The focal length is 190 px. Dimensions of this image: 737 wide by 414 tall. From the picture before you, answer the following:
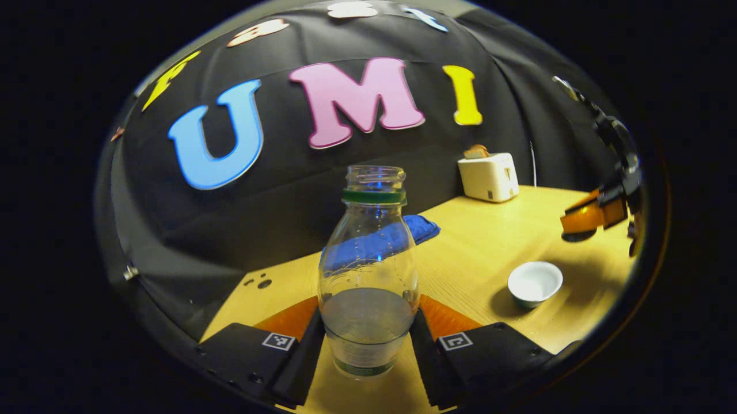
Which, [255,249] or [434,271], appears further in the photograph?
[255,249]

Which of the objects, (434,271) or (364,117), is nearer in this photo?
(434,271)

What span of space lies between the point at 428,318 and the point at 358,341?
4.2 centimetres

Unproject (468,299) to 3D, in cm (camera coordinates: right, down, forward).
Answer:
(15.6, 15.9, 22.6)

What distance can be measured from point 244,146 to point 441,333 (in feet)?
1.772

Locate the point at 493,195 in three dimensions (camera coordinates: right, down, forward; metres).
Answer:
(0.411, -0.053, 0.504)

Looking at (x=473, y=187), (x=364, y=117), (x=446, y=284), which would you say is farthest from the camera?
(x=473, y=187)

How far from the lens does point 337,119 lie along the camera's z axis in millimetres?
434

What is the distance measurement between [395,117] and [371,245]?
1.699 feet

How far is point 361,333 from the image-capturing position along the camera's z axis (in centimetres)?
7.8

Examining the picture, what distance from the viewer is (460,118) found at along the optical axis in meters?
0.529

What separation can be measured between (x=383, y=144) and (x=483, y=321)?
0.520 metres

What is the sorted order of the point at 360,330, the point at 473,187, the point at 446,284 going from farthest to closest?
the point at 473,187 > the point at 446,284 > the point at 360,330

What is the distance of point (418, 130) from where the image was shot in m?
0.512

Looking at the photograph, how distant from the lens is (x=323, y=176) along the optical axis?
0.480m

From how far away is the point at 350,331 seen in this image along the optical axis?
0.078 metres

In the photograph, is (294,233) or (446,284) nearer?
(446,284)

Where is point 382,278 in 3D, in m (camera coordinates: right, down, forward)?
(0.006, 0.036, 0.080)

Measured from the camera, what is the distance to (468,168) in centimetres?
56.1

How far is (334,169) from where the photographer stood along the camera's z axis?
483mm

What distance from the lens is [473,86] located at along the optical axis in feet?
1.618

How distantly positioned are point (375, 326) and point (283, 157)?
473 mm

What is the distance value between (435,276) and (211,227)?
62.3cm
